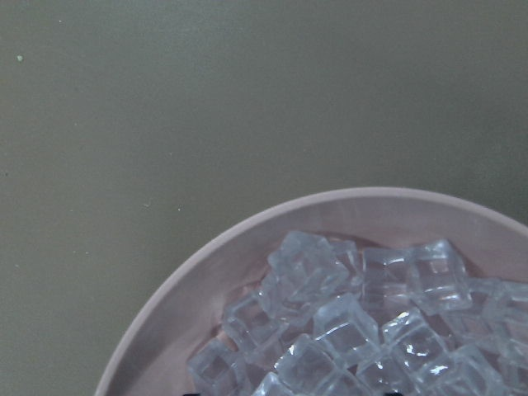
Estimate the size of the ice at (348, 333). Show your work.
Real size: about 2.9 cm
Endpoints: (324, 305), (368, 356)
Apparent size = sqrt((368 - 324)^2 + (356 - 305)^2) = 67 px
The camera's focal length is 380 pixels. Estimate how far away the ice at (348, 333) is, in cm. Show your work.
Distance from the camera = focal length * real size / apparent size = 380 * 2.9 / 67 = 16.4 cm
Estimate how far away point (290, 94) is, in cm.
24.5
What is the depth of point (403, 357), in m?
0.168
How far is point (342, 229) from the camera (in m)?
0.188
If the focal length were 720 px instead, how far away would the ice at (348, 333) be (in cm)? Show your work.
Distance from the camera = focal length * real size / apparent size = 720 * 2.9 / 67 = 31.2 cm
